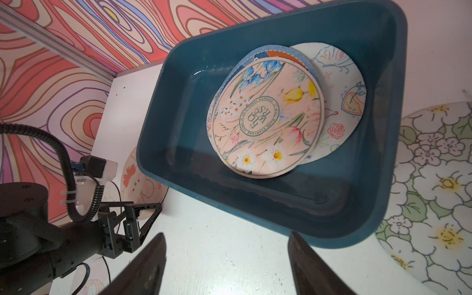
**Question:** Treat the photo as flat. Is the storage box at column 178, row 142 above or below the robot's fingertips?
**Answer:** In the photo, the storage box at column 178, row 142 is above the robot's fingertips.

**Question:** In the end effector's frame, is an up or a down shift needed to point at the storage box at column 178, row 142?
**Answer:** The gripper should go down.

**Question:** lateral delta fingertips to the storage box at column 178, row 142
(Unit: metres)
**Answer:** Close to 0.110 metres left.

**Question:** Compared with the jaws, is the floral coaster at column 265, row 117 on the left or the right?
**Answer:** That's right.

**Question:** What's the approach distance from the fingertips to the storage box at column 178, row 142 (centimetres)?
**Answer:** 25.7 centimetres along the approach axis.

